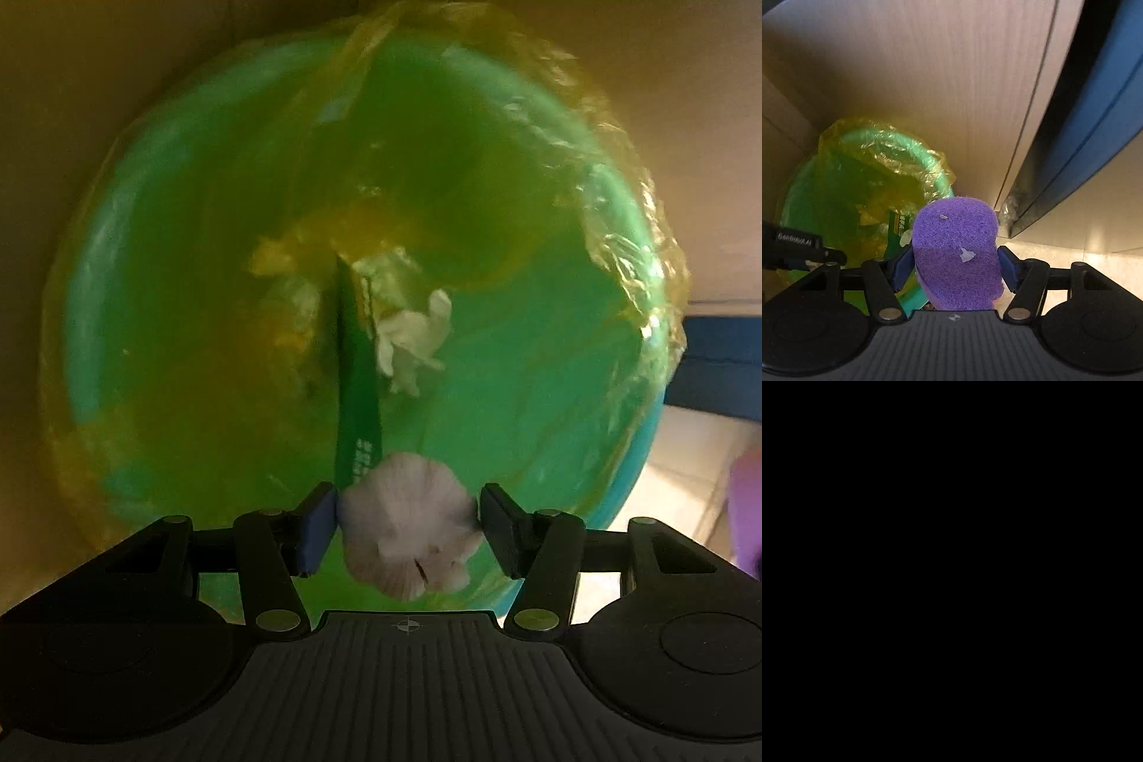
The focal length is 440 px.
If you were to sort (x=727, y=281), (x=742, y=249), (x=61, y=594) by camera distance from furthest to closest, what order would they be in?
(x=727, y=281) → (x=742, y=249) → (x=61, y=594)

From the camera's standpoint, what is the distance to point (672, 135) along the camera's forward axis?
17.0cm

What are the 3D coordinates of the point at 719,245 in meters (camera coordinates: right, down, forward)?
(0.234, -0.097, 0.226)

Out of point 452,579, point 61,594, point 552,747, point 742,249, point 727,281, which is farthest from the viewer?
point 727,281

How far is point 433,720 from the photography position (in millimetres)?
41

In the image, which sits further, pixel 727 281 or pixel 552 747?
pixel 727 281

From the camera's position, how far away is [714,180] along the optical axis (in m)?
0.18

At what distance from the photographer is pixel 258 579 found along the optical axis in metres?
0.07

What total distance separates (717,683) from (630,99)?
0.789ft

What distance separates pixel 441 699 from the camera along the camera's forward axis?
4.4 cm

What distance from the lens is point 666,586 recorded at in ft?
0.19

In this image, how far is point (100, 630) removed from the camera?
50 millimetres

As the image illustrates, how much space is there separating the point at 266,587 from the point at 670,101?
25.6 cm

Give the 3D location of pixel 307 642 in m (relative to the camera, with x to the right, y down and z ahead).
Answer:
(-0.011, 0.039, 0.056)

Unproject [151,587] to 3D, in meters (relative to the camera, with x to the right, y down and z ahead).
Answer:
(-0.042, 0.037, 0.064)

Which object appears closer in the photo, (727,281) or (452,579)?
(452,579)

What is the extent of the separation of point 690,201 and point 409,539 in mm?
262

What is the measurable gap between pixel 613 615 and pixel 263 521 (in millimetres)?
77

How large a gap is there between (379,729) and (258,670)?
0.063 feet

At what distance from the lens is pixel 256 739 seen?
0.04 metres

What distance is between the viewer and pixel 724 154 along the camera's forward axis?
158mm

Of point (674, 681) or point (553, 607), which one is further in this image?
point (553, 607)
